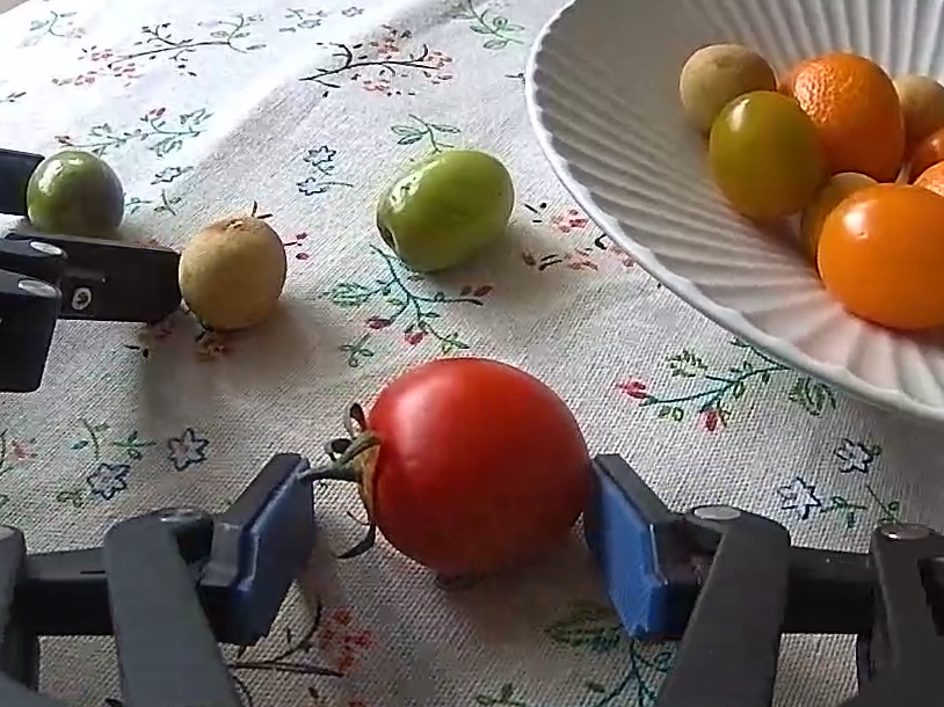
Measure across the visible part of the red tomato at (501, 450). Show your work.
True size ≈ 3.4 cm
Opposite edges: (369, 513), (573, 417)
Apparent size = √((573 − 369)² + (513 − 417)²) = 225 px
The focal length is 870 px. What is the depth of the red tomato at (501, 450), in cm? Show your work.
Depth = focal length × true size ÷ apparent size = 870 × 3.4 ÷ 225 = 13.1 cm
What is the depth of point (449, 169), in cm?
20.6
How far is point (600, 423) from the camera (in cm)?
17.9
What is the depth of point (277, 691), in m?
0.132
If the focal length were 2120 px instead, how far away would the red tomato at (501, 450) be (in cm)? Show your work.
Depth = focal length × true size ÷ apparent size = 2120 × 3.4 ÷ 225 = 32.0 cm
